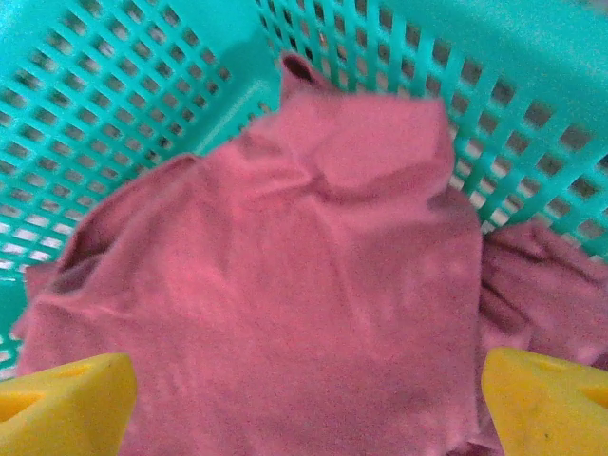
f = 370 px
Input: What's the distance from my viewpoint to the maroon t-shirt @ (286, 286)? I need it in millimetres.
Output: About 156 mm from the camera.
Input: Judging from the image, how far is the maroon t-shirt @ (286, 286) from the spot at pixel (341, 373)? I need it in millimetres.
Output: Roughly 41 mm in a straight line.
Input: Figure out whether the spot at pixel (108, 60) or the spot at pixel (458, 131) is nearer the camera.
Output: It's the spot at pixel (458, 131).
